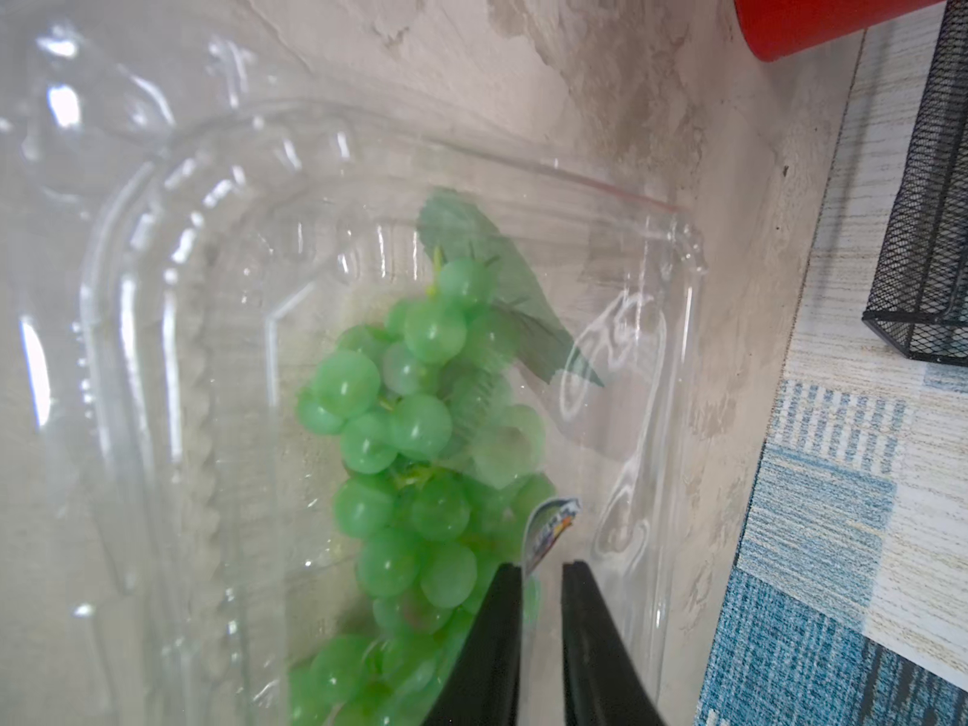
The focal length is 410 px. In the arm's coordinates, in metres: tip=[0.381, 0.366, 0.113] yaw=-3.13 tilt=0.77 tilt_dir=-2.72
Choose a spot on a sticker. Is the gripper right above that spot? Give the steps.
Sticker: at (550, 527)
Where the gripper would land: (418, 484)
Error right in the picture ≈ 0.012 m
Error up in the picture ≈ 0.006 m, after correcting for the viewing angle (in raw pixels, the point is below the landing spot)
Picture right, in the arm's axes = (cos(yaw), sin(yaw)) = (cos(-3.13), sin(-3.13)) = (-1.000, -0.012)
Picture up, in the arm's axes = (-sin(yaw), cos(yaw)) = (0.012, -1.000)
Move = error right × picture right + error up × picture up = 0.012 × (-1.000, -0.012) + 0.006 × (0.012, -1.000) = (-0.012, -0.006) m
New position = tip + move = (0.381, 0.366) + (-0.012, -0.006) = (0.369, 0.360) m
Length of the move = √((-0.012)² + (-0.006)²) = 0.013 m
Lined up (within 0.02 m)? 0.013 < 0.02, so yes
